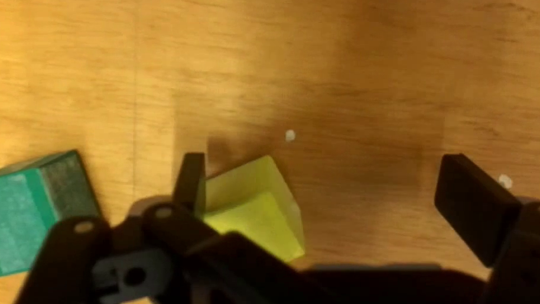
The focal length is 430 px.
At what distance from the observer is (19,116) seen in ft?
0.598

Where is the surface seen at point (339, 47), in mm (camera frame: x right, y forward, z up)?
(26, 164, 39)

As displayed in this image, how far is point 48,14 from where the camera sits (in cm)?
17.0

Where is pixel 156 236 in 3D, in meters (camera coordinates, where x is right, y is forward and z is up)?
(-0.028, 0.105, -0.021)

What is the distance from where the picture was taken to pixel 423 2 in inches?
6.19

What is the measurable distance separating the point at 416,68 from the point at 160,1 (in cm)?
10.1

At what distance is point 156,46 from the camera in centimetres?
16.9

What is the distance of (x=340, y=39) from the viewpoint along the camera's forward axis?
0.163 meters

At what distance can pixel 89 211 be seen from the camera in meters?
0.181

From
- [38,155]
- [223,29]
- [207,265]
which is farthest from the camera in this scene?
[38,155]

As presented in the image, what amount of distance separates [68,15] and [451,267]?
0.186 m

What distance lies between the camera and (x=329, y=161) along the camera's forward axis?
0.175 m

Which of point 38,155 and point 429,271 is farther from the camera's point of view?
point 38,155

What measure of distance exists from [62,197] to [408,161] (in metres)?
0.136

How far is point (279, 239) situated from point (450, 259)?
77mm

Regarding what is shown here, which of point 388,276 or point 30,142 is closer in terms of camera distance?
point 388,276

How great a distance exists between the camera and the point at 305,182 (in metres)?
0.179

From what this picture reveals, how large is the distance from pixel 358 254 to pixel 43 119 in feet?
0.478

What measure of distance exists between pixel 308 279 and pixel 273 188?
2.82 inches

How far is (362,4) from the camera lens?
6.26 inches

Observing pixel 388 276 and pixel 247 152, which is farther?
pixel 247 152

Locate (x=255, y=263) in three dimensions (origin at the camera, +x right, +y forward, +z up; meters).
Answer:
(-0.003, 0.089, -0.022)

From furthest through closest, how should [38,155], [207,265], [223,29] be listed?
[38,155] → [223,29] → [207,265]
